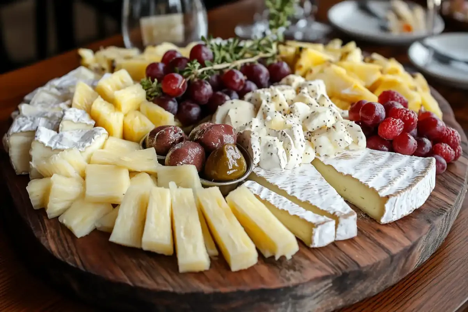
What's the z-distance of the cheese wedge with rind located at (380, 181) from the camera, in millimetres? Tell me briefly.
Looks like 508 millimeters.
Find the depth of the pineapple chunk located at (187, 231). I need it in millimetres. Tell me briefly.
About 459 millimeters from the camera.
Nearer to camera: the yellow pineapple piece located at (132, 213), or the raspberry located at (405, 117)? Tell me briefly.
The yellow pineapple piece sits closer.
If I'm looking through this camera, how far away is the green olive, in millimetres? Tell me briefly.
Roughly 508 millimeters.
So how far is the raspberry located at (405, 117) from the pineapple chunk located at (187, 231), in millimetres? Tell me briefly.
I get 208 millimeters.
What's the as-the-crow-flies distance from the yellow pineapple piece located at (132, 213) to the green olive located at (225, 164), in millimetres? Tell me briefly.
approx 77 millimeters
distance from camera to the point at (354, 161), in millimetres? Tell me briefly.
I'd estimate 538 millimeters.
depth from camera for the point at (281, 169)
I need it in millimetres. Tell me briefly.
Around 529 millimeters.
